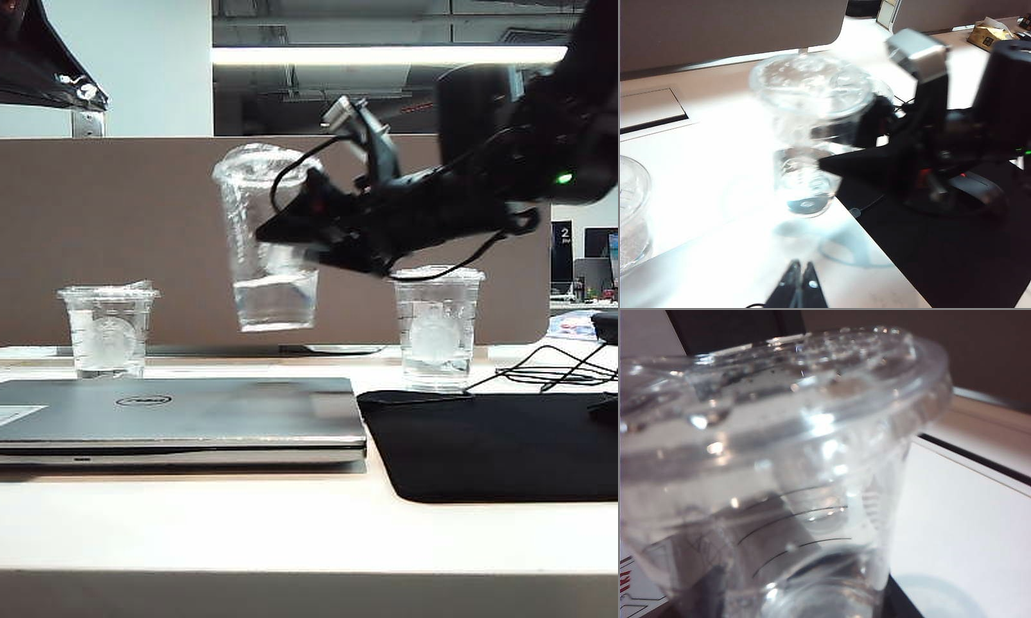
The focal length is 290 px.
**Question:** How far does point x=656, y=335 lie from the point of view of this shot in mm?
**Answer:** Approximately 2308 mm.

**Question:** Point x=876, y=490 is how far from the camera in mm?
**Answer:** Approximately 356 mm.

**Question:** Tell me the distance between the camera and point x=774, y=322. Report lengths in mm.
**Answer:** Approximately 3194 mm.

